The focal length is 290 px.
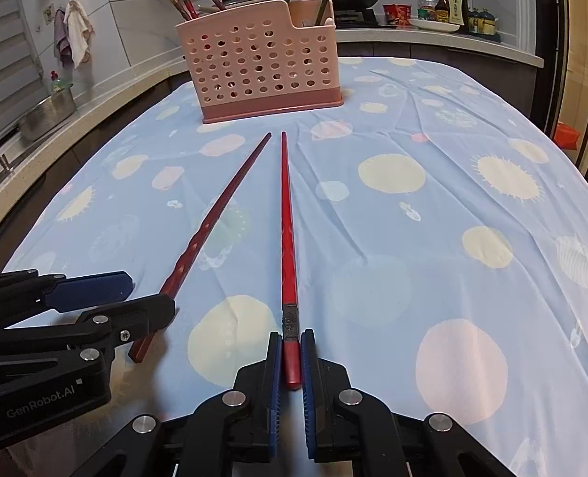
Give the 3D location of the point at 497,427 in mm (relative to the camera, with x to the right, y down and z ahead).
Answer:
(83, 73, 77)

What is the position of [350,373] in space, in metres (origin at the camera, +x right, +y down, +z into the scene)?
(0.023, 0.055, 0.109)

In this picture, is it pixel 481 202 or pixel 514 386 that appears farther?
pixel 481 202

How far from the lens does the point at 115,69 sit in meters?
0.794

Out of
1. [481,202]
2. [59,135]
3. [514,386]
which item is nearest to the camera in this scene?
[514,386]

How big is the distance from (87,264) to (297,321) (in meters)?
0.178

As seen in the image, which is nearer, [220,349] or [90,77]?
[220,349]

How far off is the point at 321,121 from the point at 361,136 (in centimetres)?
5.6

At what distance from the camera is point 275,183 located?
216 millimetres

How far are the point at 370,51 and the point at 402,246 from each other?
2.815 feet

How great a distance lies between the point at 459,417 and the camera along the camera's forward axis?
8.5cm

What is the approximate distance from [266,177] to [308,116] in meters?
0.132

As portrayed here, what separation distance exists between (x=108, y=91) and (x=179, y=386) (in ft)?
3.838

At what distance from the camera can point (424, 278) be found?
0.137 m

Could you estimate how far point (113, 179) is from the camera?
11.43 inches

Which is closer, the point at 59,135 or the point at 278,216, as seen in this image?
the point at 278,216

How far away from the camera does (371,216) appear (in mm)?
175

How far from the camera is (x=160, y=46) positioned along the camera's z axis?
959 millimetres

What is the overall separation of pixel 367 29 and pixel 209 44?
2.235 ft

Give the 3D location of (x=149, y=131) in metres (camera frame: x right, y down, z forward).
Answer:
(-0.222, -0.171, 0.391)

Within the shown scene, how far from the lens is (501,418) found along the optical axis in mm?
79

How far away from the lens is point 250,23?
0.846ft

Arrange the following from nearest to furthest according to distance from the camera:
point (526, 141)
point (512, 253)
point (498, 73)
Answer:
point (512, 253)
point (526, 141)
point (498, 73)
